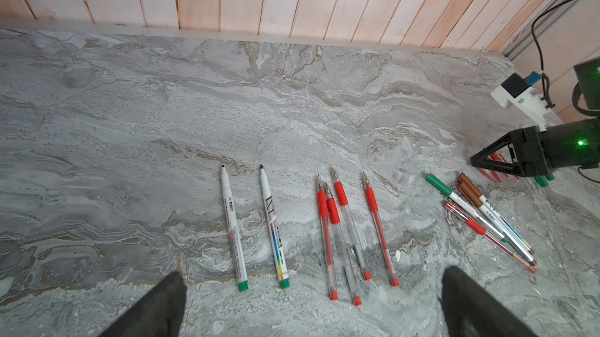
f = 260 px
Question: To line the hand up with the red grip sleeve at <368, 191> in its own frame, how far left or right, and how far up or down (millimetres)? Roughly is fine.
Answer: 80 right, then 141 down

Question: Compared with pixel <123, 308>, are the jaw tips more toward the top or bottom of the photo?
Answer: top

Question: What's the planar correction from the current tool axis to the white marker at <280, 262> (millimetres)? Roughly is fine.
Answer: 32 left, then 150 down

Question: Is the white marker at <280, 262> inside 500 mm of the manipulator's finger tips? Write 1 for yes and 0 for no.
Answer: 1

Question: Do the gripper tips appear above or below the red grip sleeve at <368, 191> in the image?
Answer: below

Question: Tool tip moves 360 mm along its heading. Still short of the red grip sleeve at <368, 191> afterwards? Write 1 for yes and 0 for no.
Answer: 0

